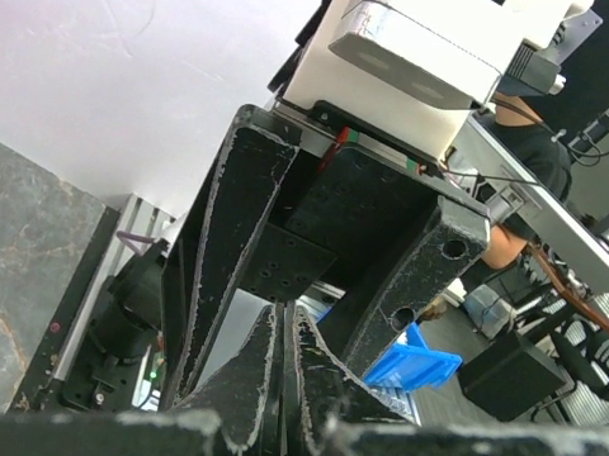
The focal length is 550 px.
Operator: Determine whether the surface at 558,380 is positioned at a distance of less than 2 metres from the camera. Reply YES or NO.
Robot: NO
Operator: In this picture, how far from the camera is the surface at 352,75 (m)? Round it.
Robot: 0.18 metres
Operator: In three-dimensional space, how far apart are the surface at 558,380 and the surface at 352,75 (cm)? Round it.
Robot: 341 centimetres
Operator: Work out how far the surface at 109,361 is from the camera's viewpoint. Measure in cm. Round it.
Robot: 57 centimetres
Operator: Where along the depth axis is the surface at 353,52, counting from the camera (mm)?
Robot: 160 millimetres
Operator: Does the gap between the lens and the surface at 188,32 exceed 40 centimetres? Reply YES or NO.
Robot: YES
